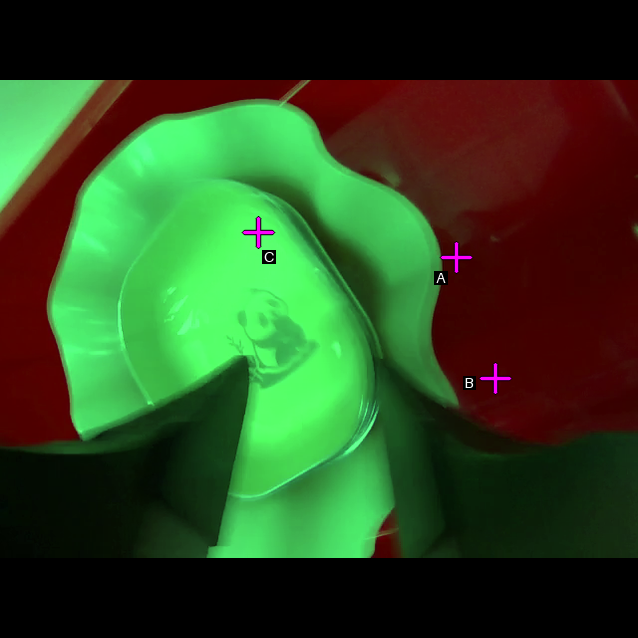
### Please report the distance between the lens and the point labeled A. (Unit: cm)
19.5

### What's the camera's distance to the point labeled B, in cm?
19.3

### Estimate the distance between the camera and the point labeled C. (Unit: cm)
18.6

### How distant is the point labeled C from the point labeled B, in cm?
13.6

